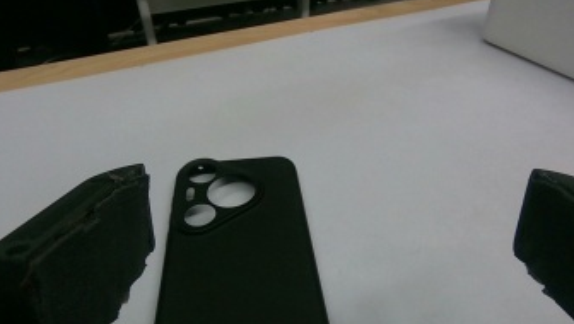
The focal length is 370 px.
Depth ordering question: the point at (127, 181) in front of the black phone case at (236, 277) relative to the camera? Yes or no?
yes
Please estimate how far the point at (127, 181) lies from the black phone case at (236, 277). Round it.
11cm
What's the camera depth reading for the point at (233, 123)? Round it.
30cm
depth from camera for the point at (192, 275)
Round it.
18cm
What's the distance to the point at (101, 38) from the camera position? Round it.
155cm
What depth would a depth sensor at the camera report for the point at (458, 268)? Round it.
20cm
